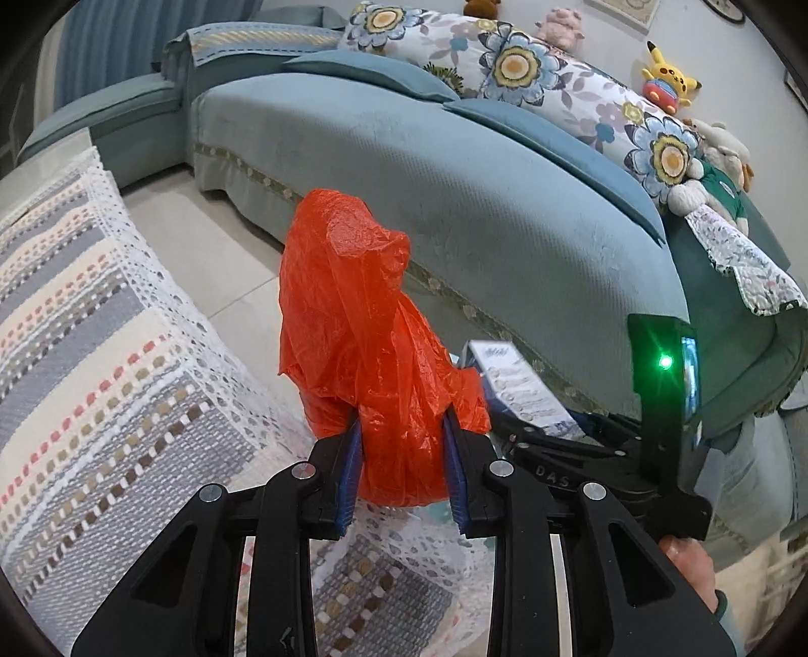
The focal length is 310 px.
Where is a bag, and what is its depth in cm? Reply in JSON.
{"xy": [357, 345], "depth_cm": 10.7}
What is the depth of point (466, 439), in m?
0.093
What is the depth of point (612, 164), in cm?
61.7
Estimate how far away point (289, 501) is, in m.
0.063
